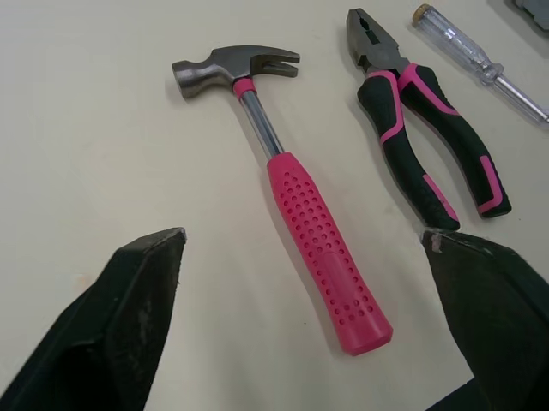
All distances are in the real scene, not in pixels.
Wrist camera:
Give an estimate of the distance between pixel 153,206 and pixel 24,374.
around 4.8 in
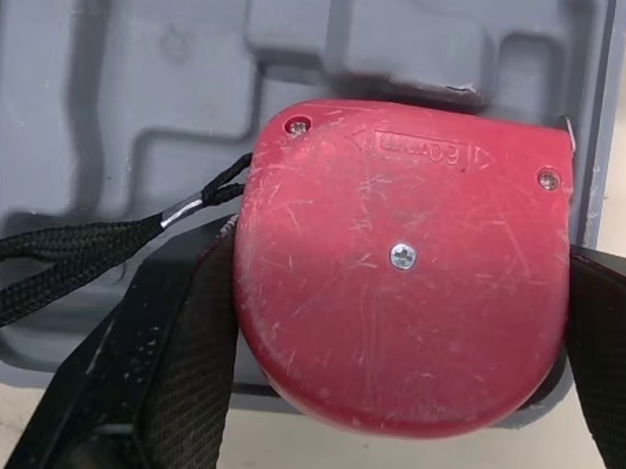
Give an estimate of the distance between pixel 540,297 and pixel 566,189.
around 0.8 in
